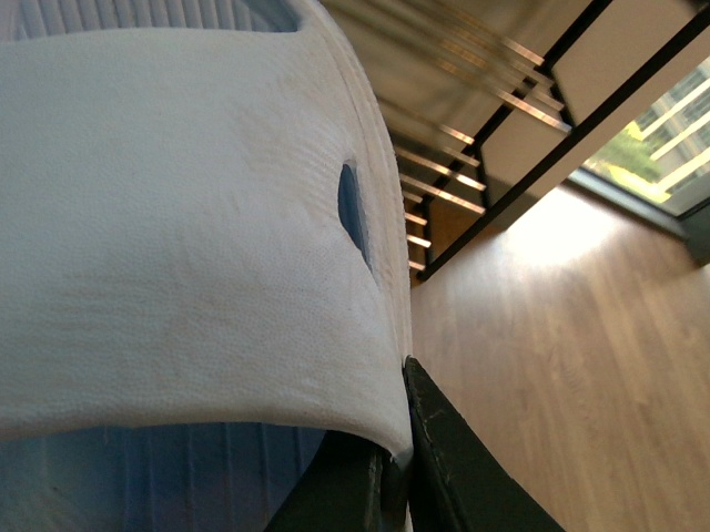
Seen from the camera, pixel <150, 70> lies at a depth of 3 inches.
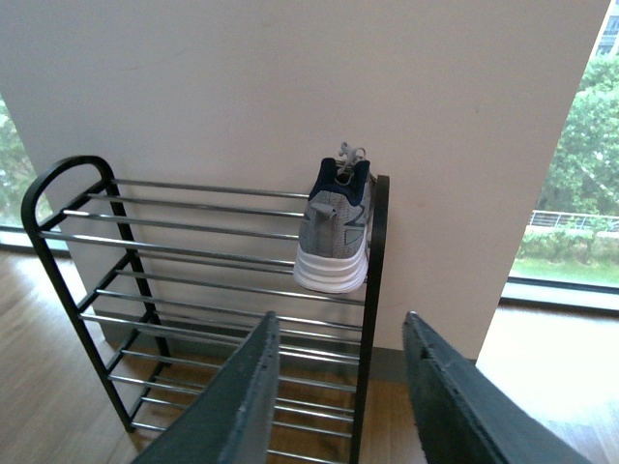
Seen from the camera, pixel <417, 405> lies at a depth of 3 inches.
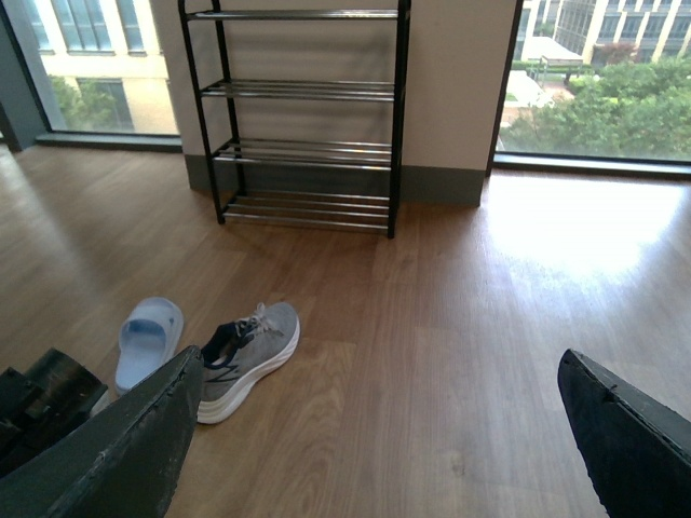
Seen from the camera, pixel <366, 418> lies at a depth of 27 inches.
